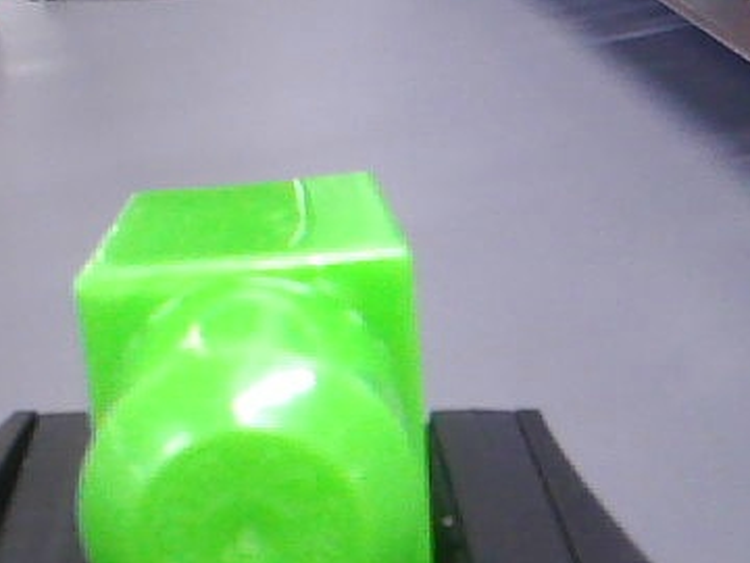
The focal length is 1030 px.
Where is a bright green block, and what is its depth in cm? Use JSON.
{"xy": [257, 534], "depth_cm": 8.0}
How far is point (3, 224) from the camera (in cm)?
190.0
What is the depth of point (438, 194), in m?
1.973
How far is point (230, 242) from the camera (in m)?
0.100
